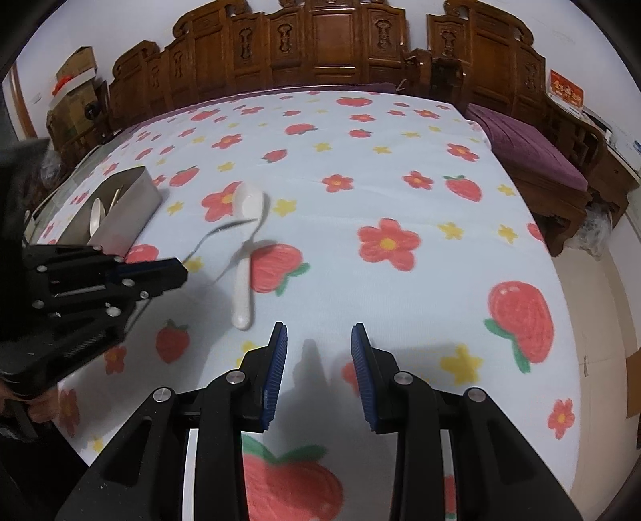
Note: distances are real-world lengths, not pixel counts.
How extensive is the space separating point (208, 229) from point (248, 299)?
103 mm

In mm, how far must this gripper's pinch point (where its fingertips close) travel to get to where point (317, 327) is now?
38

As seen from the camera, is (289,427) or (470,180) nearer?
(289,427)

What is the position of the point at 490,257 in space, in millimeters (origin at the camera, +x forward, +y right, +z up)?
(188, 159, 12)

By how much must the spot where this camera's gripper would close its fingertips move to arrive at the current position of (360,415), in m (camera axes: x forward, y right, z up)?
(0.001, 0.024, -0.052)

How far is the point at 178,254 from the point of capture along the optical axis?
0.218m

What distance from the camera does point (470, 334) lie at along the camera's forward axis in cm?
15.2

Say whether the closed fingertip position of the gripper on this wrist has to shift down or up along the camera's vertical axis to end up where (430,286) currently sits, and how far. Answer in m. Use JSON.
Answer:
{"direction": "up", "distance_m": 0.024}

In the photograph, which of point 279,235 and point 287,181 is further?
point 287,181

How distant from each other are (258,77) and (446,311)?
54.44 inches

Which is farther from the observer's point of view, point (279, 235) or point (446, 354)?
point (279, 235)

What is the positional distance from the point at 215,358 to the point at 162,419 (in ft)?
0.356

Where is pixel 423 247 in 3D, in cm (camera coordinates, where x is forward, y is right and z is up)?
(20.0, 9.0, 2.0)

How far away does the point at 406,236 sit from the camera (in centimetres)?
20.8

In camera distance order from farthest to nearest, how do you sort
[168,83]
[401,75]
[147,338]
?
1. [168,83]
2. [401,75]
3. [147,338]

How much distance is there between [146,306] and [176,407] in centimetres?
16.6

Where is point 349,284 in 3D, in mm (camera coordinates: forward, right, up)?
(185, 23, -10)

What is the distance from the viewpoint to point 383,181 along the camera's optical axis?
25.8cm

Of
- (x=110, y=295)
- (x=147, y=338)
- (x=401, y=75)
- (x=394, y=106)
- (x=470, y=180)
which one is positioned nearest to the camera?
(x=110, y=295)

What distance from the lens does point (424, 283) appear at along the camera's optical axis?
18.0cm

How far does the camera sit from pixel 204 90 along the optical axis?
40.87 inches

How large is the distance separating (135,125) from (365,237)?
6.382 feet

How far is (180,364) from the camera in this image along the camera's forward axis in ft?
0.507

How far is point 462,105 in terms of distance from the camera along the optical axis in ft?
1.678

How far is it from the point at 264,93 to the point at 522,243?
1191mm

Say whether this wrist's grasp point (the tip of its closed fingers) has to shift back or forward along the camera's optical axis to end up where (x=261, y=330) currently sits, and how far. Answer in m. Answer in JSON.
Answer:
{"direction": "forward", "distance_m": 0.039}

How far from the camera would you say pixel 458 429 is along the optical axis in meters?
0.058
